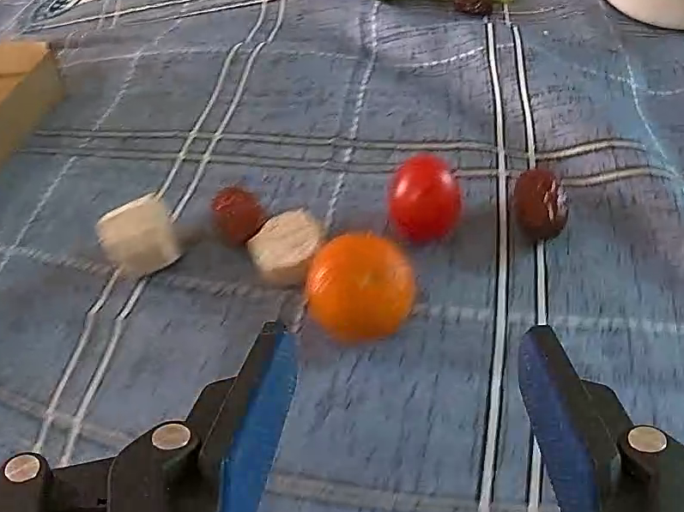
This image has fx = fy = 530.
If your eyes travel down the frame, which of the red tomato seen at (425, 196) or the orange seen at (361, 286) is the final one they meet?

the orange

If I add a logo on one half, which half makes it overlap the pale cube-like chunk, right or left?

left

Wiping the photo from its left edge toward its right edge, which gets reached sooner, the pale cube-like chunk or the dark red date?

the pale cube-like chunk

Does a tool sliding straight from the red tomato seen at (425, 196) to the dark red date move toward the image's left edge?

no

